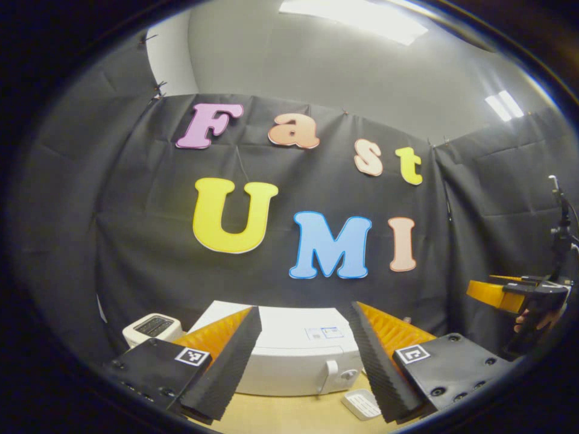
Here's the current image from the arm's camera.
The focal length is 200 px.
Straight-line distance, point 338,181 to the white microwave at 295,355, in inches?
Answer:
32.2 in
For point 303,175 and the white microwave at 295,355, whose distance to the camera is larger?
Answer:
Point 303,175
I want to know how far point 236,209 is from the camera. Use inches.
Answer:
30.2 in
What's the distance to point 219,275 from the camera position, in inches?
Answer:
26.9 in
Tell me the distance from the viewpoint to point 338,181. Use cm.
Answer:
88.8 cm
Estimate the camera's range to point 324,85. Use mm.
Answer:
1630 mm
